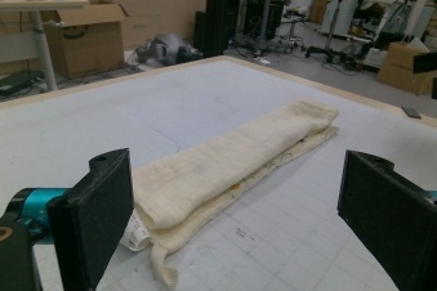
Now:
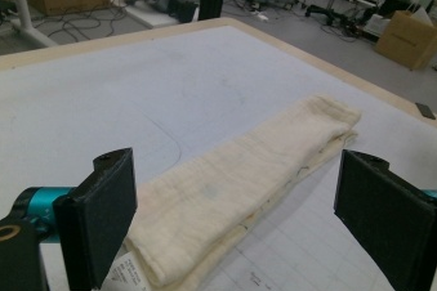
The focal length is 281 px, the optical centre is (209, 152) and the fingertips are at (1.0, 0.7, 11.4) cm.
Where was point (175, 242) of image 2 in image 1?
[170, 204]
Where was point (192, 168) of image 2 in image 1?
[186, 154]
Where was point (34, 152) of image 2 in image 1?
[58, 153]
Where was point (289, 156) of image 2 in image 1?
[269, 141]
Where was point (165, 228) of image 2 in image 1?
[162, 196]
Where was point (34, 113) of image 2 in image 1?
[58, 129]
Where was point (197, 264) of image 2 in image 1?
[189, 219]
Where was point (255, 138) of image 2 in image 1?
[241, 132]
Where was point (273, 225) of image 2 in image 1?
[258, 196]
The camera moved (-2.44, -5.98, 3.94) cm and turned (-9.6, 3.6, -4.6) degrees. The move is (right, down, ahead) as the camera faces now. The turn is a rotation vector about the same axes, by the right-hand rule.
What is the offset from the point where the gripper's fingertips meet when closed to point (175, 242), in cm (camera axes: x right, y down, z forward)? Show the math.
In image 1: (170, 204)
Lens distortion: small
With the camera's turn undone = (170, 204) rotated by (9.6, -3.6, 4.6) degrees = (150, 153)
Shift in y = 153 − 242 = -89 px
Pixels from centre = 153 − 152 = 1 px
Depth = (focal length × move down − pixels from centre × move ahead) / shift = (281 × (-5.98) − 1 × 3.94) / (-89) = (-1680.38 − 3.94) / (-89) = -1684.32 / (-89) = 18.9 cm
Right of the camera = (x − centre x) × depth / focal length = (175 − 209) × 18.9 / 281 = -2.3 cm
Down from the camera = (y − centre y) × depth / focal length = (242 − 152) × 18.9 / 281 = 6.1 cm
From the fingertips = (right, down, depth) − fingertips = (-2.3, 6.1, 18.9) − (1.0, 0.7, 11.4) = (-3.3, 5.4, 7.5) cm
If I closed now, would that point be between the fingertips? no
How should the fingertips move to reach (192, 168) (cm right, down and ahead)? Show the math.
In image 1: (186, 154)
Lens distortion: small
With the camera's turn undone = (186, 154) rotated by (9.6, -3.6, 4.6) degrees = (169, 104)
Shift in y = 104 − 168 = -64 px
Pixels from centre = 104 − 152 = -48 px
Depth = (focal length × move down − pixels from centre × move ahead) / shift = (281 × (-5.98) − (-48) × 3.94) / (-64) = (-1680.38 − (-189.12)) / (-64) = -1491.26 / (-64) = 23.3 cm
Right of the camera = (x − centre x) × depth / focal length = (192 − 209) × 23.3 / 281 = -1.4 cm
Down from the camera = (y − centre y) × depth / focal length = (168 − 152) × 23.3 / 281 = 1.3 cm
From the fingertips = (right, down, depth) − fingertips = (-1.4, 1.3, 23.3) − (1.0, 0.7, 11.4) = (-2.4, 0.6, 11.9) cm
If I closed now, would that point be between the fingertips? no
